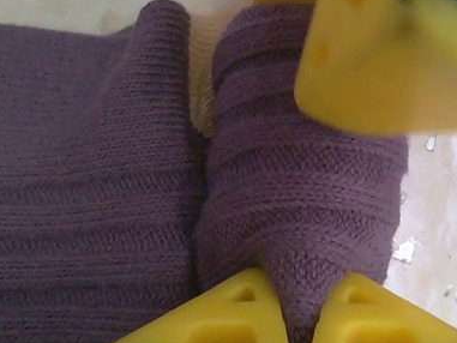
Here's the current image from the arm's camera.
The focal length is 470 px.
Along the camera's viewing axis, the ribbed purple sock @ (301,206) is 9 cm out.
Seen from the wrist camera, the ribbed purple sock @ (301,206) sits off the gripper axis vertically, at 2 cm up.
